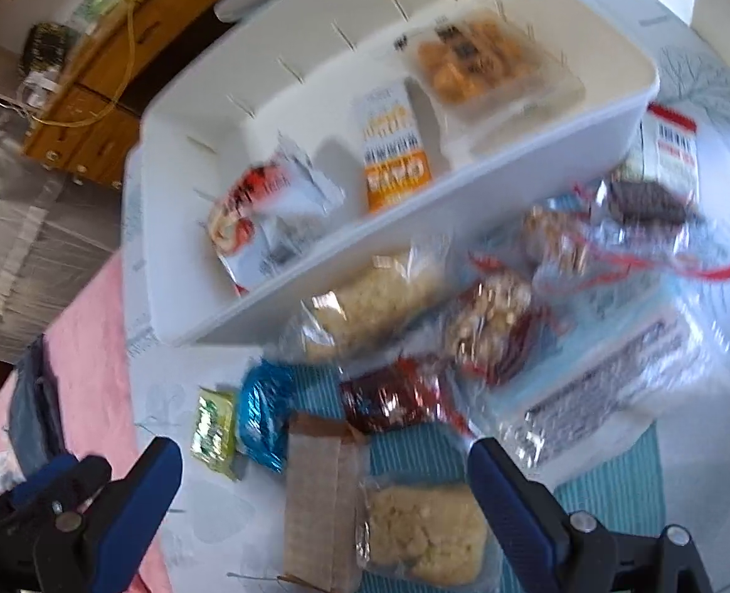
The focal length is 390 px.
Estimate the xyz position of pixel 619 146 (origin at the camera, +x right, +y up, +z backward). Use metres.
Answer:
(0.136, 0.082, -0.160)

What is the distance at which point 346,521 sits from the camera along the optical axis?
20.6 centimetres

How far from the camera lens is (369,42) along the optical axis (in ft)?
0.98

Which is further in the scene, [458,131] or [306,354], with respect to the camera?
[458,131]

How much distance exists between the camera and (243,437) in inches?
9.76

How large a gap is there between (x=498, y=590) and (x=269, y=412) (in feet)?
0.62

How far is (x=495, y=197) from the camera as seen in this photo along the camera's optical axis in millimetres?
173

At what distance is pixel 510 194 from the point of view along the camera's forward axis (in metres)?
0.17

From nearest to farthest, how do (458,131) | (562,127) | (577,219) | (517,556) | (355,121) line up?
(517,556) → (562,127) → (577,219) → (458,131) → (355,121)

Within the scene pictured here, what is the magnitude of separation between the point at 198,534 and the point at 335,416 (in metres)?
0.18

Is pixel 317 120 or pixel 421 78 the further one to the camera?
pixel 317 120

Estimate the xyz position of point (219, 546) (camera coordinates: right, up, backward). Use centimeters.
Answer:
(-11.9, -21.0, -25.6)

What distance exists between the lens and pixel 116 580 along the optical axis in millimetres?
53

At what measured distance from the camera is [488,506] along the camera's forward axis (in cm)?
9.2

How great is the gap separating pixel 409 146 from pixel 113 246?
140.4 cm

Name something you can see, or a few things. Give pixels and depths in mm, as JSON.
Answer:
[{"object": "wafer bar", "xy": [323, 504], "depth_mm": 215}, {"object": "pale crumbly snack bag", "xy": [424, 533], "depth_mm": 173}]

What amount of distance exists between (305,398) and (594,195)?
0.22 metres

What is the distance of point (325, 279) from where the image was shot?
0.19 metres
